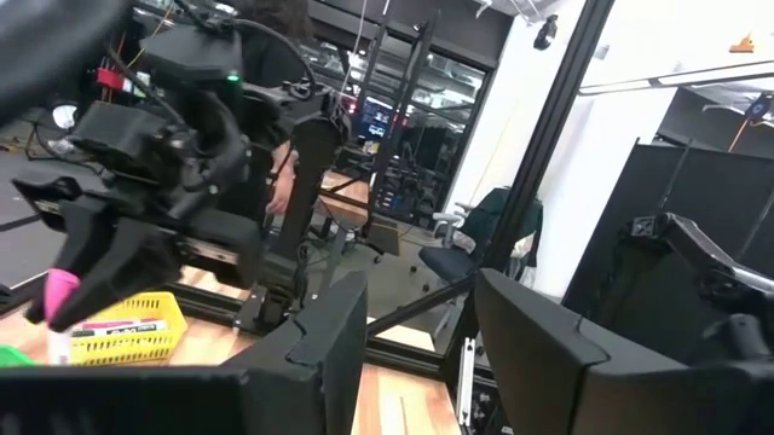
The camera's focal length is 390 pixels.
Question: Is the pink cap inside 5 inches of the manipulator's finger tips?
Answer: No

